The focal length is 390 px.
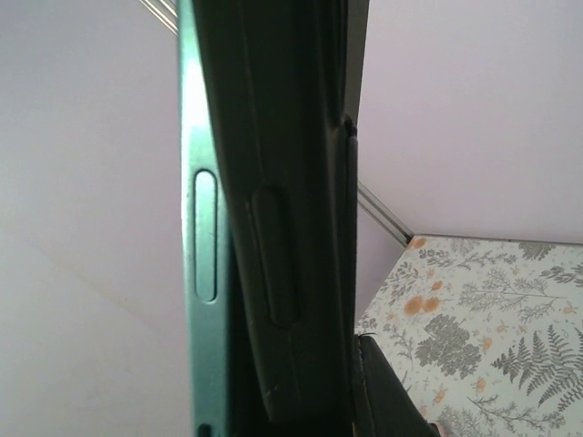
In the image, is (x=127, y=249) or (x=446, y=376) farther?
(x=127, y=249)

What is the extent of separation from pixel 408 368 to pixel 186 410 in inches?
16.24

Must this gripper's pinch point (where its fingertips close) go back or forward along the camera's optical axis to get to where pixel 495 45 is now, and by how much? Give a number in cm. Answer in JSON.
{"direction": "forward", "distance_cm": 24.6}

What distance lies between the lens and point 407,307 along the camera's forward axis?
0.687 metres

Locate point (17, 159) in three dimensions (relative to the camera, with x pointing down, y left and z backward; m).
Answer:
(-0.089, 0.415, -0.632)

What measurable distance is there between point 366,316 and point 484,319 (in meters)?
0.269

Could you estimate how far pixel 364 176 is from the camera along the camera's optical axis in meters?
0.761

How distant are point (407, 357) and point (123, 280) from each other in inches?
19.24

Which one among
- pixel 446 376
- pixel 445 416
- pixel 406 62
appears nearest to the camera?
pixel 406 62

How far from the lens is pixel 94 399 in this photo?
26.56 inches

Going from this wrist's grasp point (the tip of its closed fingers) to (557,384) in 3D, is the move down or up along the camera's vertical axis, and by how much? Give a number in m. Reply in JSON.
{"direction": "down", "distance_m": 0.149}

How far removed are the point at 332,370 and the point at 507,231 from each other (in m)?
0.636

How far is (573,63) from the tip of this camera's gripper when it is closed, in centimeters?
35.2

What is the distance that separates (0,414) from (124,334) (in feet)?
0.647

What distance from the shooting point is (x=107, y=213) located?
67.6 centimetres

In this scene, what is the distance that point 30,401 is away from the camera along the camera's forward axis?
645mm

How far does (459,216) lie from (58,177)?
658 millimetres

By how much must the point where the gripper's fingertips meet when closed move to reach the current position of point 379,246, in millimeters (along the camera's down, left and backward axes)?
(27, -186, -761)

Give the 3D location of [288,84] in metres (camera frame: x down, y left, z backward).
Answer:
(-0.014, 0.000, -0.040)

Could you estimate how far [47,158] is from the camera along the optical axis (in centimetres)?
64.5

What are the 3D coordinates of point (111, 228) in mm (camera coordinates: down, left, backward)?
(18, 297, -678)

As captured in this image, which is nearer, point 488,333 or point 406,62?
point 406,62

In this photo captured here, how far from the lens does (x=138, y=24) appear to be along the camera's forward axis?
26.99 inches

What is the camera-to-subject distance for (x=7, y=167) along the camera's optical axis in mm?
627

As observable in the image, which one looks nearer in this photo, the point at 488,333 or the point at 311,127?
the point at 311,127

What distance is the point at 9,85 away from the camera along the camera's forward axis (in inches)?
24.67

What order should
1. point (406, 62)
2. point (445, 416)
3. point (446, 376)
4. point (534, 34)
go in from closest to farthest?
point (534, 34), point (406, 62), point (445, 416), point (446, 376)
